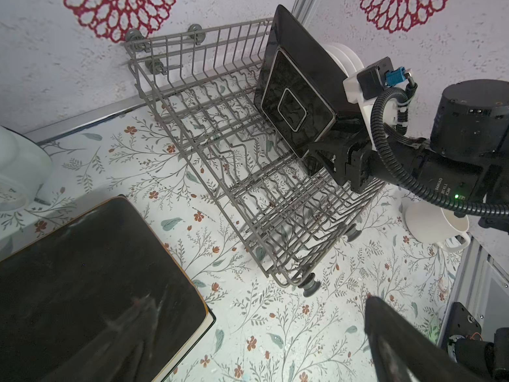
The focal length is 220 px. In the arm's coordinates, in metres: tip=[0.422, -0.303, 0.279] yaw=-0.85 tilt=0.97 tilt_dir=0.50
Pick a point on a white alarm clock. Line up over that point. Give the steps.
White alarm clock: at (10, 165)
Going straight down, the gripper lands at: (206, 307)
Offset right in the image ≈ -0.229 m
Offset up in the image ≈ 0.130 m
Image right, in the arm's axes = (cos(yaw), sin(yaw)) = (cos(-0.85), sin(-0.85)) = (0.660, -0.751)
Image up, in the arm's axes = (-sin(yaw), cos(yaw)) = (0.751, 0.660)
Move = offset right * image right + offset up * image up = -0.229 * (0.660, -0.751) + 0.130 * (0.751, 0.660) = (-0.054, 0.258) m
Goal = tip + move = (0.422, -0.303) + (-0.054, 0.258) = (0.368, -0.045) m
Distance to move = sqrt((-0.054)^2 + 0.258^2) = 0.264 m
Already lined up (within 0.02 m)? 0.264 >= 0.02, so no
